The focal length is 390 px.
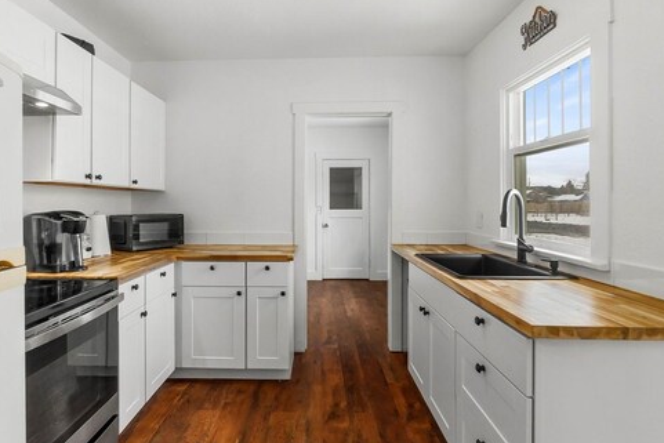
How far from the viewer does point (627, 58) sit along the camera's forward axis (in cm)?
161

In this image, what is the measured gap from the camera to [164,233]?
286 cm

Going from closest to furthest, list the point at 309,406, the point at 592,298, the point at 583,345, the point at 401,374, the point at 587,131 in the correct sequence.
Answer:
the point at 583,345 < the point at 592,298 < the point at 587,131 < the point at 309,406 < the point at 401,374

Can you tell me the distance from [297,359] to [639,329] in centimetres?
237

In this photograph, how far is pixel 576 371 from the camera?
116cm

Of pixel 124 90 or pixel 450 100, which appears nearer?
pixel 124 90

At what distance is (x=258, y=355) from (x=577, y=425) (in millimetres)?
1923

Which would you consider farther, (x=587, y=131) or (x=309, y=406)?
(x=309, y=406)

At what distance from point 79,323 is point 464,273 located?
7.25 feet

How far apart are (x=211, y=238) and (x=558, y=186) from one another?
248 cm

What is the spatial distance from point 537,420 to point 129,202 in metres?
3.08

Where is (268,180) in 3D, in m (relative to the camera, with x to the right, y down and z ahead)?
(-0.54, -0.35, 3.19)

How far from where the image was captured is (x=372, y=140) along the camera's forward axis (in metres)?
6.10

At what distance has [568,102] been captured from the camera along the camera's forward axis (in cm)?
210

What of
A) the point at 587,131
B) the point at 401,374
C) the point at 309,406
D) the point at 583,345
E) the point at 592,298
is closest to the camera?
the point at 583,345

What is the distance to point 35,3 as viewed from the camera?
201 cm

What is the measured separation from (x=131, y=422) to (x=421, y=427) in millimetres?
1603

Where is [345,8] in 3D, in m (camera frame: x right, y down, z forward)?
(0.08, -1.30, 2.37)

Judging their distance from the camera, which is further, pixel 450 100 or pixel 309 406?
pixel 450 100

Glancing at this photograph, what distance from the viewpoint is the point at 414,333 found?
2.58 metres

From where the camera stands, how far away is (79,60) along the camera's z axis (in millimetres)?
2014

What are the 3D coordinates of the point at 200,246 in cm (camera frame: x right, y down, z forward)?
(-108, 20, 307)

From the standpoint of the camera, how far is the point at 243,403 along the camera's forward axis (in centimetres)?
235
